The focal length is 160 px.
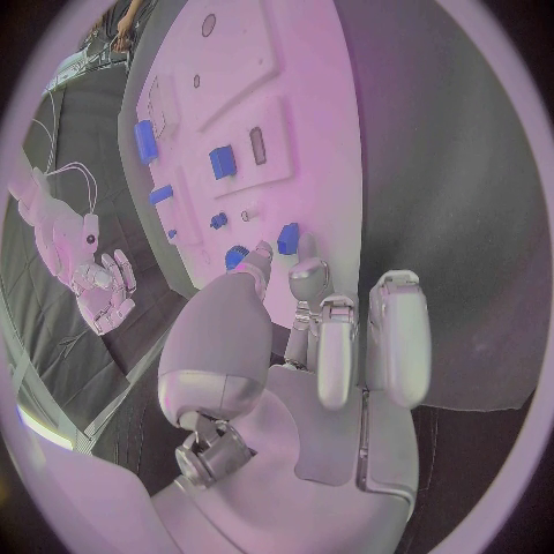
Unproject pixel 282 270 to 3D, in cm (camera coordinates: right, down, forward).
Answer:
(0.3, -0.8, 17.1)

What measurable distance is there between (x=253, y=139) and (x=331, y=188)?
7.0 cm

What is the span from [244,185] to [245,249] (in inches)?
2.61

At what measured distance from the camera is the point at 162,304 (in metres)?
1.119

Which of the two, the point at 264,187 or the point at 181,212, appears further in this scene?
the point at 181,212

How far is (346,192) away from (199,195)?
0.617ft

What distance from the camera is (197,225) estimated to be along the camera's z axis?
0.221 metres

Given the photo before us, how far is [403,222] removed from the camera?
8.8 centimetres

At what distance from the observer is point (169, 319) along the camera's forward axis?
47.72 inches

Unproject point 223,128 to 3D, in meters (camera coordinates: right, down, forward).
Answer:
(-0.054, -0.117, 0.119)

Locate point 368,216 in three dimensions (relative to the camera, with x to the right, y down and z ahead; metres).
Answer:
(0.066, -0.037, 0.100)

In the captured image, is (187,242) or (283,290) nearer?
(283,290)

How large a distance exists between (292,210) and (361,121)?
7.7 centimetres

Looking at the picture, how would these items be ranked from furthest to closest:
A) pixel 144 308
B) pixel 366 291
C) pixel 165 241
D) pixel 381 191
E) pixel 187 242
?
pixel 144 308
pixel 165 241
pixel 187 242
pixel 366 291
pixel 381 191

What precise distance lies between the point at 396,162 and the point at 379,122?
2.3 cm

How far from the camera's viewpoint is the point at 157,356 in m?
0.900

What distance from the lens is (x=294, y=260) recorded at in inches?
6.07

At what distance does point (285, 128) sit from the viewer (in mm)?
93

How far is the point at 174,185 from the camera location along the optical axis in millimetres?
189

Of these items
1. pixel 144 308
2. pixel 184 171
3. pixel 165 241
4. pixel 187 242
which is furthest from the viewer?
pixel 144 308

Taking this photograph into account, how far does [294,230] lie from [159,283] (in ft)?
4.494

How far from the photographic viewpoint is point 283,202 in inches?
5.06

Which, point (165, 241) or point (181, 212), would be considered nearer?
point (181, 212)
